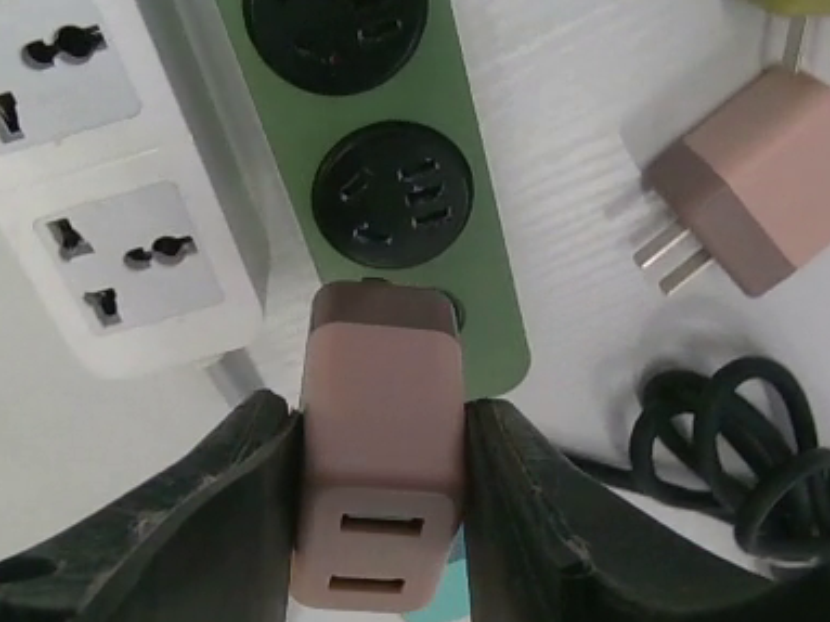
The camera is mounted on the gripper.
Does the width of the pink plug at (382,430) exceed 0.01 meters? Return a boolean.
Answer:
True
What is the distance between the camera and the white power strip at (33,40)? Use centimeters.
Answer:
16.6
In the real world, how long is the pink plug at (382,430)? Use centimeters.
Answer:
5.6
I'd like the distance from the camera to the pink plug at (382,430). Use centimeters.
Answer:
13.3
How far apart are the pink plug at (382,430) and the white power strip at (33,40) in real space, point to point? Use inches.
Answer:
4.1
